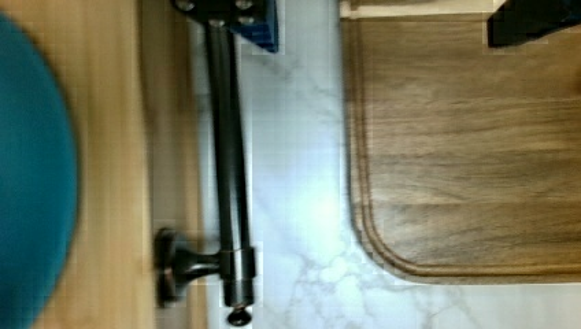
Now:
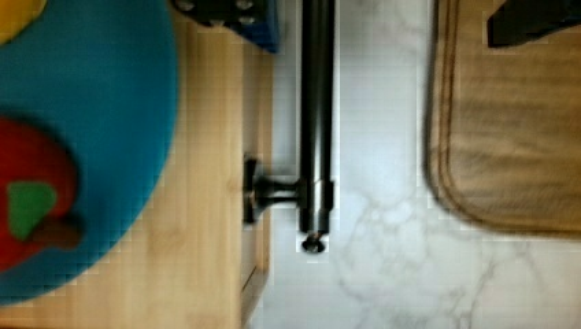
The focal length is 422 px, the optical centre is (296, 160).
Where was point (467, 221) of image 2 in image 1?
[400, 276]
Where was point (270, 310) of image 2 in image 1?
out of view
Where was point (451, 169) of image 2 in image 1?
[375, 223]
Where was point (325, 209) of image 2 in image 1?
[248, 277]
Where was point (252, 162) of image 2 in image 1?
[170, 238]
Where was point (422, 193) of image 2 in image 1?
[355, 249]
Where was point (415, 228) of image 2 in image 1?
[352, 284]
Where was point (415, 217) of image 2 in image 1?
[350, 273]
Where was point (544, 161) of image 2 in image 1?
[461, 207]
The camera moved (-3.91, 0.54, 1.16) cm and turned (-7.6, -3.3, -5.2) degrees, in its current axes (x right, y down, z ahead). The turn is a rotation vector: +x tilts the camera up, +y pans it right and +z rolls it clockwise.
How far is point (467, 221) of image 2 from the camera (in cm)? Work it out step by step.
Same point in image 1: (400, 276)
Lens distortion: small
Corrected for the turn = (400, 276) rotated by (7.6, 3.3, 5.2) degrees = (414, 229)
Shift in x = 414 - 467 = -53 px
Pixels from centre = 414 - 296 = 118 px
Depth = (focal length * move right - pixels from centre * move ahead) / shift = (422 * (-3.91) - 118 * 1.16) / (-53) = (-1650.02 - 136.88) / (-53) = -1786.9 / (-53) = 33.7 cm
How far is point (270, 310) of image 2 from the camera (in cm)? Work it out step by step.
Same point in image 1: out of view, so can't triangulate
Estimated depth: about 36.5 cm
